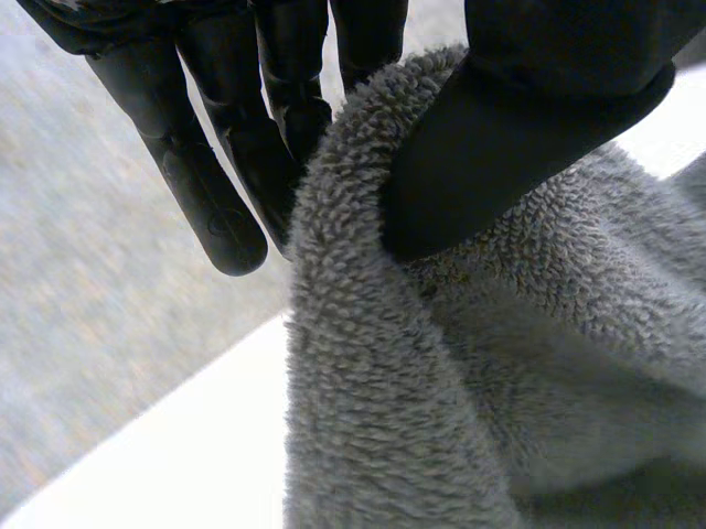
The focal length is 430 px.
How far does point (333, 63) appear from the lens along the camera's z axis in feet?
2.371

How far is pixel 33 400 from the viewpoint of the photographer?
0.591m

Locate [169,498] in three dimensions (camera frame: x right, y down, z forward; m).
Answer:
(-0.172, 0.215, 0.400)

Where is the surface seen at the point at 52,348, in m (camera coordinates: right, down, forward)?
(-0.419, 0.112, 0.596)

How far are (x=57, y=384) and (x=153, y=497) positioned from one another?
0.295 m

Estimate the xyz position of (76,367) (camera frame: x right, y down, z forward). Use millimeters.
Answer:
(-393, 141, 608)

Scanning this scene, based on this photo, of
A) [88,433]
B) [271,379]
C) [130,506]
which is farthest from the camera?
[88,433]

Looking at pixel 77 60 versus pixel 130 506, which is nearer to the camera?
pixel 130 506

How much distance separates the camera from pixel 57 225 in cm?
58.7

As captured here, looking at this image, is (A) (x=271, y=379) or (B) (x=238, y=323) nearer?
(A) (x=271, y=379)

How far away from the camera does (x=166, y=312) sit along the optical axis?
649 millimetres

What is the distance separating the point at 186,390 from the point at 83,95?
438mm

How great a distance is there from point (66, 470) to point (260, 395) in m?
0.355

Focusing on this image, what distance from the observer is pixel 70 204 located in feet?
1.939

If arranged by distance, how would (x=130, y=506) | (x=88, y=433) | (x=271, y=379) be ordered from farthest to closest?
(x=88, y=433)
(x=271, y=379)
(x=130, y=506)

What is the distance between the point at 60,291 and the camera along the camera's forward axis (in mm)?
594

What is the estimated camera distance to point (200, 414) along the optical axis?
1.746 feet

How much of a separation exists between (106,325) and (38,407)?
139 millimetres

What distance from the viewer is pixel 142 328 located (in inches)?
25.15

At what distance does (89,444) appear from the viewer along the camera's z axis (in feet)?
2.038

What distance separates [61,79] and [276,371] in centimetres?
48.6

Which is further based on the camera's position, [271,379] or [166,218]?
[166,218]

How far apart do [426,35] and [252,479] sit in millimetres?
774
